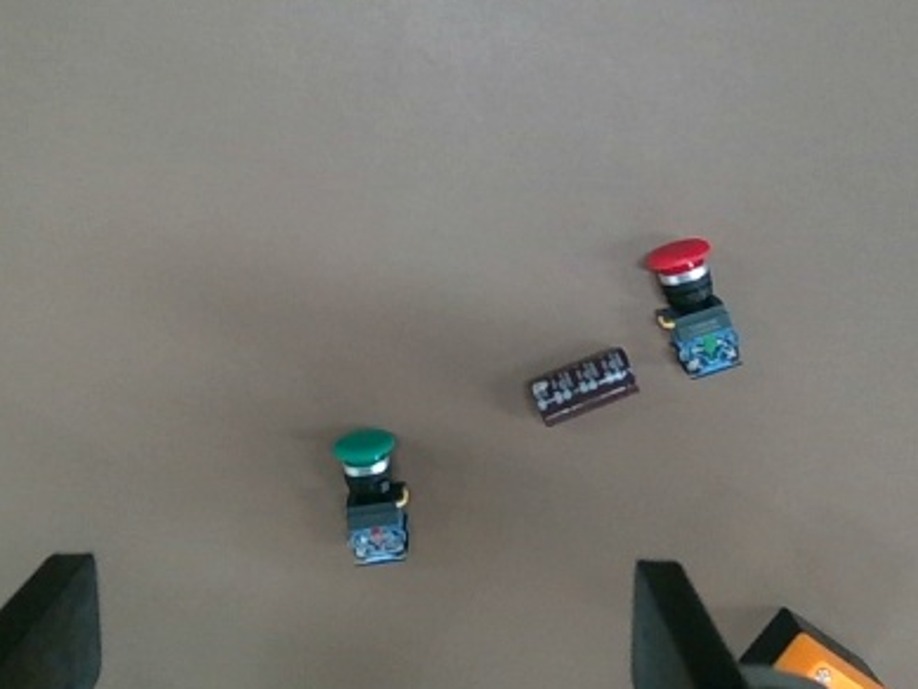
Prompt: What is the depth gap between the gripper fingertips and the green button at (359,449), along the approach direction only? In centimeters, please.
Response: The green button at (359,449): 38.6 centimeters.

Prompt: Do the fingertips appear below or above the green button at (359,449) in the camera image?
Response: In the camera image, the fingertips are below the green button at (359,449).

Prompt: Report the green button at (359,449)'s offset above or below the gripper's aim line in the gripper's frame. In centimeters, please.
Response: It's 10.7 centimeters down in the gripper's frame.

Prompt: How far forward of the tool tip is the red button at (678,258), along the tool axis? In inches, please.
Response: Looks like 14.9 inches.

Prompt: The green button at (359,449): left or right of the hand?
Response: Left.

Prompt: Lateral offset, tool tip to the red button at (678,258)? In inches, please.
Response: Should be 6.2 inches right.

